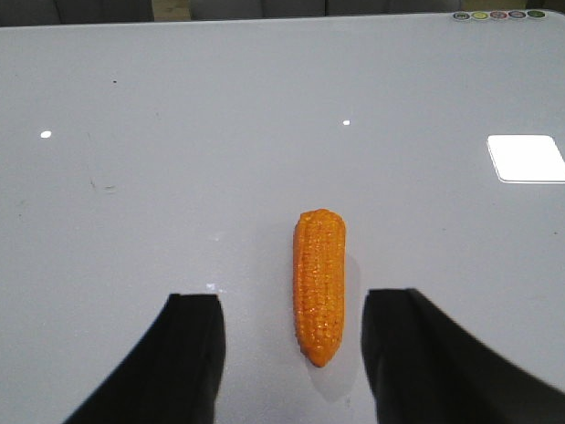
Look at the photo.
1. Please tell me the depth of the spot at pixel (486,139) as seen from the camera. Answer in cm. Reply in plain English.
About 50.8 centimeters.
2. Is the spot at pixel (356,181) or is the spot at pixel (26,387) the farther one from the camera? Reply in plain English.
The spot at pixel (356,181) is deeper.
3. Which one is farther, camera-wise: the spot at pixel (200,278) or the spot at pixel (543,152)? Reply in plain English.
Probably the spot at pixel (543,152).
